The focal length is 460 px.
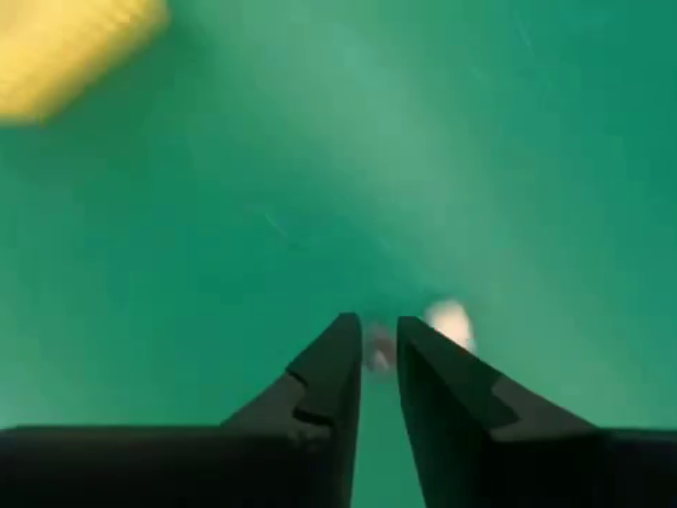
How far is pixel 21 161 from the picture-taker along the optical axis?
0.777 ft

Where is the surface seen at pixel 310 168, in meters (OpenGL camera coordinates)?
(-0.014, 0.043, -0.231)

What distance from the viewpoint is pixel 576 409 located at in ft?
0.759

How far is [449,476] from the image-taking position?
0.069 meters

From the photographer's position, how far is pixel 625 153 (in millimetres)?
223

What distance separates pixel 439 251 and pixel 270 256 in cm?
8.6

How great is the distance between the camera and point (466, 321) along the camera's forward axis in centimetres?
23.1

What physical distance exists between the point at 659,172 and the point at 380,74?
0.145 meters

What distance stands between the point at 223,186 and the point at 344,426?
0.605 feet

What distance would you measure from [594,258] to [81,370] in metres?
0.273

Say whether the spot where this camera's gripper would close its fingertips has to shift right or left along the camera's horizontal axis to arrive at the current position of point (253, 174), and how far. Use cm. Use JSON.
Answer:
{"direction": "left", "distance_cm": 5.4}

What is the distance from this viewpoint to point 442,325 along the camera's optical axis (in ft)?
0.750

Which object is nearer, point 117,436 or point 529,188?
point 117,436

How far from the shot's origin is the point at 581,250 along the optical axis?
22.6 centimetres

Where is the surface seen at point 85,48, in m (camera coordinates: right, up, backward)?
(-0.121, 0.098, -0.217)

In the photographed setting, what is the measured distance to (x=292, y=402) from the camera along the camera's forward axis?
0.064 metres

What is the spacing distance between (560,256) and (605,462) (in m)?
0.213

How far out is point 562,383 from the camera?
0.757ft

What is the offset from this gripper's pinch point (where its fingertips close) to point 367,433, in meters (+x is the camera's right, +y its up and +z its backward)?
(0.005, -0.075, -0.129)

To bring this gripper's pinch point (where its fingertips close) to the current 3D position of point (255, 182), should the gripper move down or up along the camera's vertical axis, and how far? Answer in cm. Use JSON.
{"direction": "up", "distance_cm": 5.5}

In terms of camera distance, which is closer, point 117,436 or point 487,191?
point 117,436

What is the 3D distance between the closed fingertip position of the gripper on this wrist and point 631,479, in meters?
0.076

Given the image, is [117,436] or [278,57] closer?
[117,436]

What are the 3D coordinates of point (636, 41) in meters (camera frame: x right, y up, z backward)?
(0.143, 0.102, -0.219)

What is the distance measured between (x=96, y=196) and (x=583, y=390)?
26.9cm
